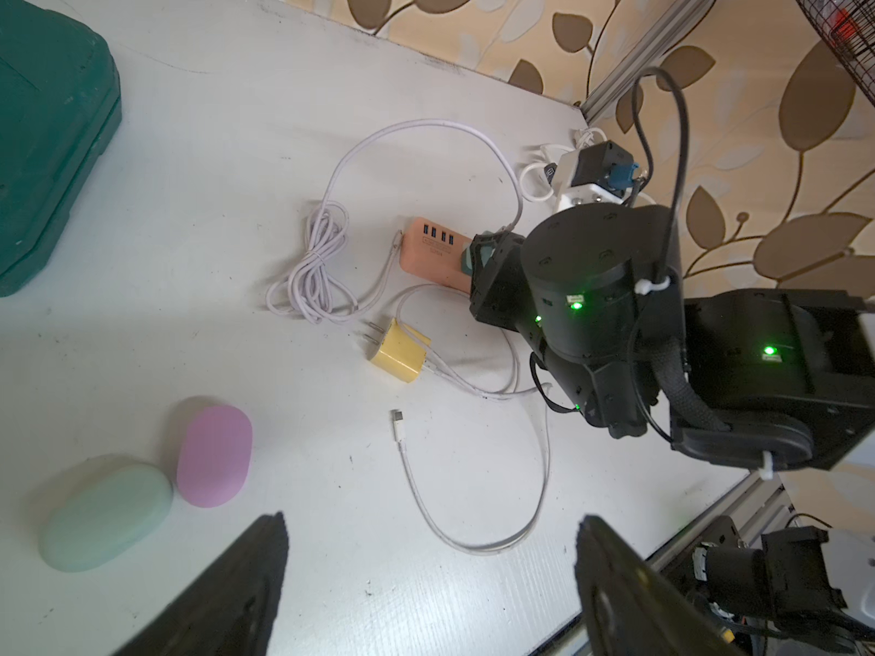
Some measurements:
What would the camera-frame (x right, y up, z forward) coordinates of the loose connector be, in cm, if you shifted the origin to the gripper's fingertips?
=> (-3.0, -2.5, 22.8)
Give the coordinates of the yellow charger relative to where the fingertips meet when the gripper is closed, in cm, camera axes x right, y up, z forward.
=> (-2.8, 3.0, 22.8)
